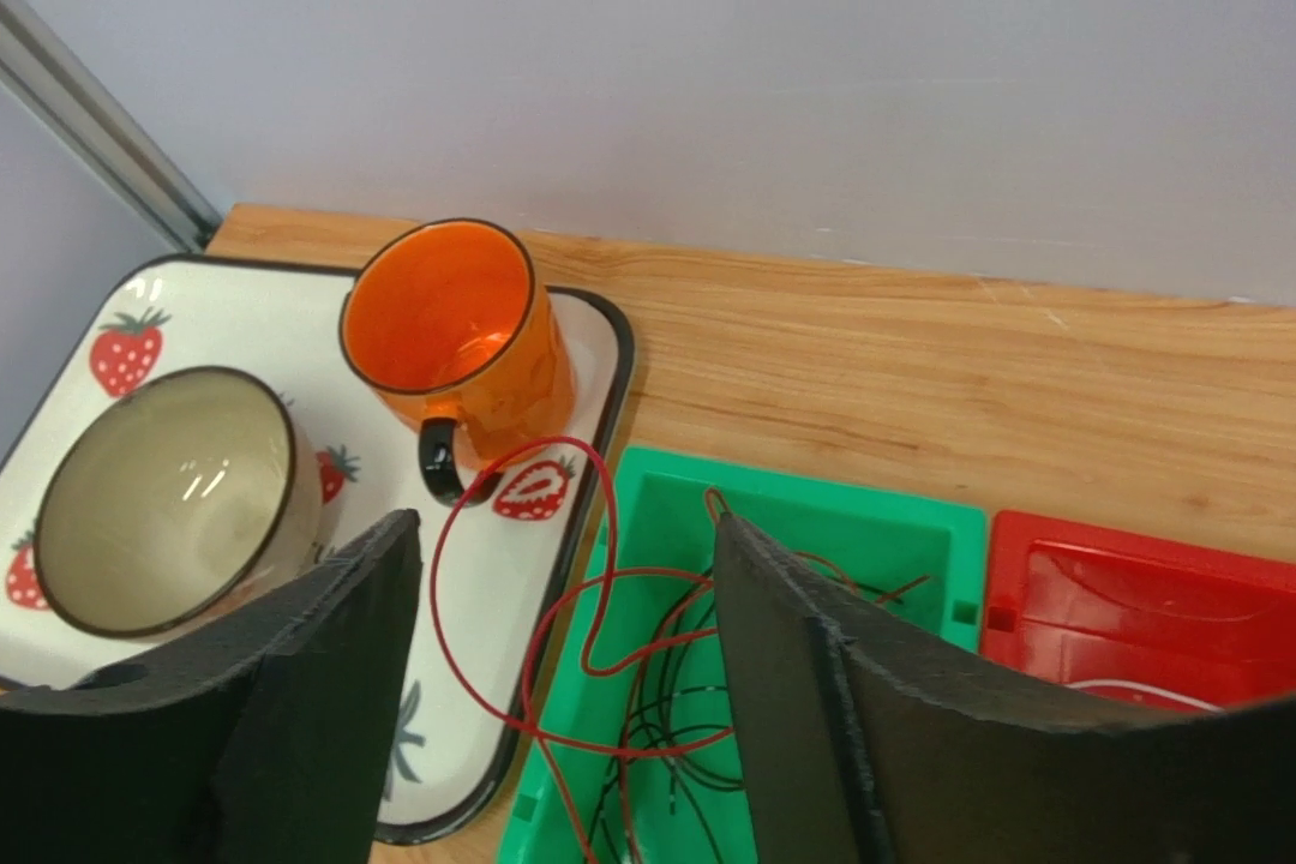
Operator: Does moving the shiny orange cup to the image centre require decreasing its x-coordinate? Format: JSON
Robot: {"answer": "no"}
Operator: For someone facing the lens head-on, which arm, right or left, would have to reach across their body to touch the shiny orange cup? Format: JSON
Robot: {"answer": "left"}
